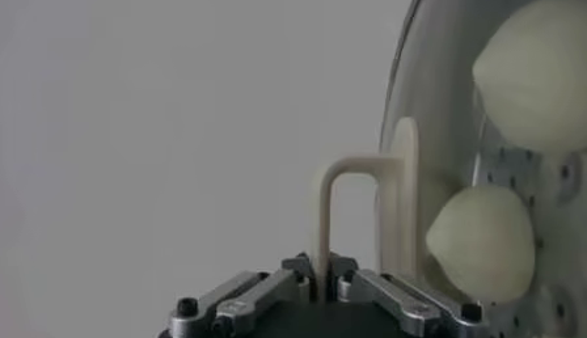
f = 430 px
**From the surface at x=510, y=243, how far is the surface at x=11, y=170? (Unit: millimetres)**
distance from the surface at x=510, y=243 to the surface at x=11, y=170 is roughly 568 millimetres

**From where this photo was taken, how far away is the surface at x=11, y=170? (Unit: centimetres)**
Along the camera's viewing axis, the surface at x=11, y=170 is 54.6 centimetres out.

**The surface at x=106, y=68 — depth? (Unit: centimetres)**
The estimated depth of the surface at x=106, y=68 from the camera is 54.5 centimetres.

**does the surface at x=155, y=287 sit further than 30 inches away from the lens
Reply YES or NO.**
NO

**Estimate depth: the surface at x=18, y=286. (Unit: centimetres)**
Measured from the camera, the surface at x=18, y=286 is 54.3 centimetres away.

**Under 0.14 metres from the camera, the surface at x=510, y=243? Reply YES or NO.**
NO

